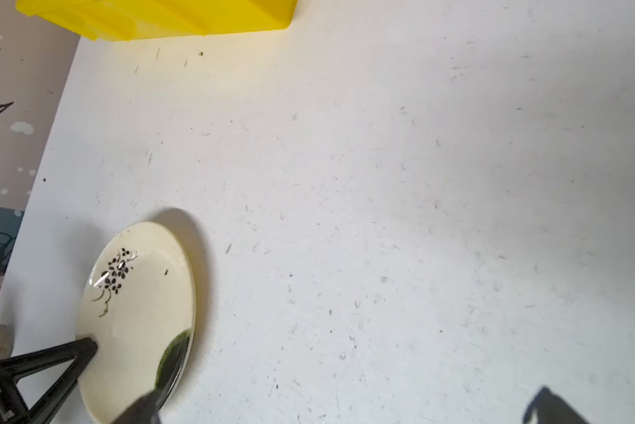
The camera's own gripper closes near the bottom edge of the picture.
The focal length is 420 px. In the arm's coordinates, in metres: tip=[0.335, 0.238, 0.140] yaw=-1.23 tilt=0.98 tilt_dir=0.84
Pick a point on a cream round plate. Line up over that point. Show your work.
Cream round plate: pixel (139, 294)
Going straight down, the gripper lands at: (503, 377)
Gap right in the picture ~ -0.308 m
Gap up in the picture ~ 0.054 m
Picture right, in the arm's axes = (cos(yaw), sin(yaw)) = (cos(-1.23), sin(-1.23)) = (0.334, -0.942)
Picture up, in the arm's axes = (-sin(yaw), cos(yaw)) = (0.942, 0.334)
Move = gap right * picture right + gap up * picture up = -0.308 * (0.334, -0.942) + 0.054 * (0.942, 0.334) = (-0.052, 0.308) m
Target = tip + move = (0.335, 0.238) + (-0.052, 0.308) = (0.283, 0.546) m
Length of the move = sqrt((-0.052)**2 + 0.308**2) = 0.312 m
Lined up already (within 0.02 m)? 0.312 >= 0.02, so no
